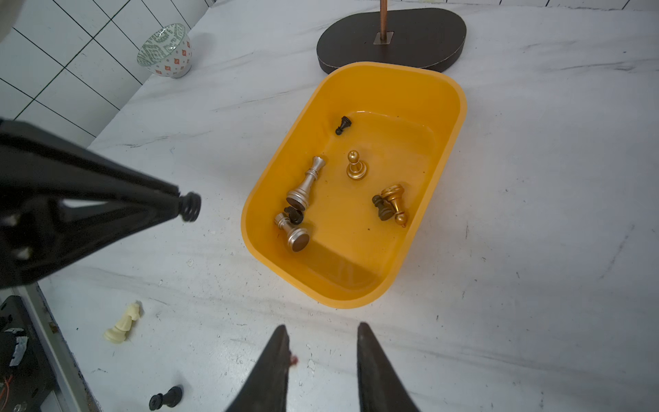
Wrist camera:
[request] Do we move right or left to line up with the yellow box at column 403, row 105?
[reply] Right.
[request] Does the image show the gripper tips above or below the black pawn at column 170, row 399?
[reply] Above.
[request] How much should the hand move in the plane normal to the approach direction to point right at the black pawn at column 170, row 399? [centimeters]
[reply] 15.8 centimeters to the left, 19.0 centimeters down.
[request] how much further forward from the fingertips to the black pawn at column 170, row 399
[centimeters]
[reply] 6.8 centimeters.
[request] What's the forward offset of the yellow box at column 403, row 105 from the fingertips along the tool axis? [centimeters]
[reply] 24.4 centimeters.
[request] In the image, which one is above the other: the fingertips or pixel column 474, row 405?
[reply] The fingertips.
